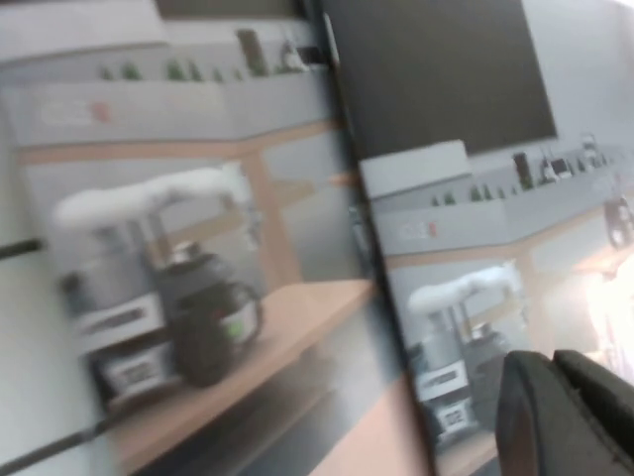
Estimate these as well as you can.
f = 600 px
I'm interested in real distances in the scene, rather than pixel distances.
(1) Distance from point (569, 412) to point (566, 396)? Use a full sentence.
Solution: A straight line from point (566, 396) to point (569, 412) would be 0.005 metres long.
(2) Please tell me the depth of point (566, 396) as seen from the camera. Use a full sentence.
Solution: Relative to the camera, point (566, 396) sits at a depth of 0.091 metres.
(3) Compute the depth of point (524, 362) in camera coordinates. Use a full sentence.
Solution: Along the camera's viewing axis, point (524, 362) is 0.104 metres out.
